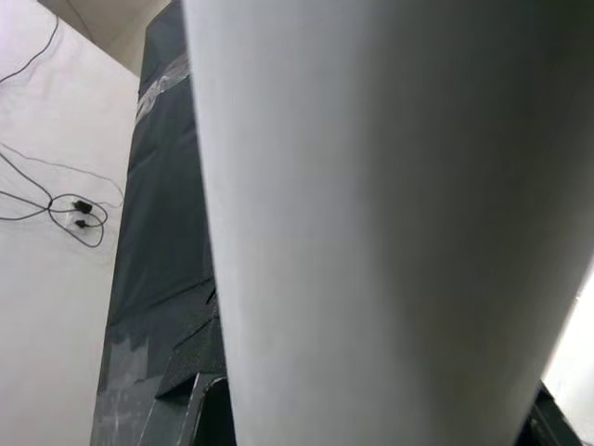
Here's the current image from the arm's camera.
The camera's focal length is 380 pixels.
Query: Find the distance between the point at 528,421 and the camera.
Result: Approx. 63 mm
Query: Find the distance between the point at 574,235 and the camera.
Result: Approx. 52 mm
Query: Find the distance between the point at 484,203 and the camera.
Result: Approx. 47 mm
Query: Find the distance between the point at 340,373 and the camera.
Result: Approx. 57 mm
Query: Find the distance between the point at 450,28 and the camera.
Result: Approx. 42 mm
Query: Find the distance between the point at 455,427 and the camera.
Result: Approx. 60 mm
